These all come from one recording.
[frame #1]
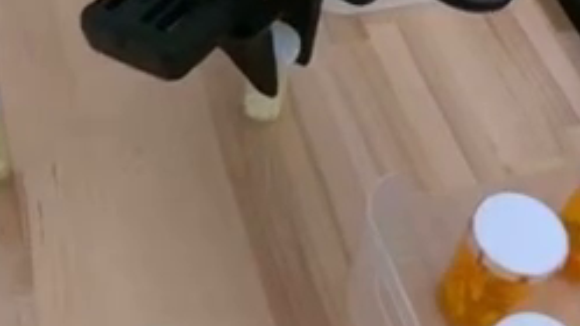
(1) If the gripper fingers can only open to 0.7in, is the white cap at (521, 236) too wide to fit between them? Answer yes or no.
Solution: Yes
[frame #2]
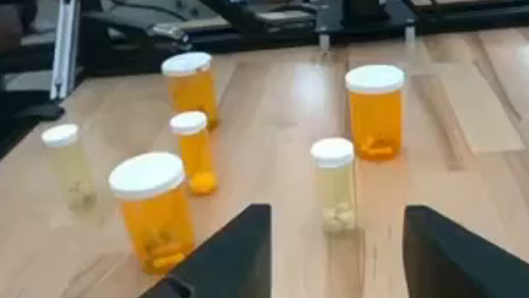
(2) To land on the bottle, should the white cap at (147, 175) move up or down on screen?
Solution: up
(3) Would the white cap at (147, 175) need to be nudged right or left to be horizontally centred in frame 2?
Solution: right
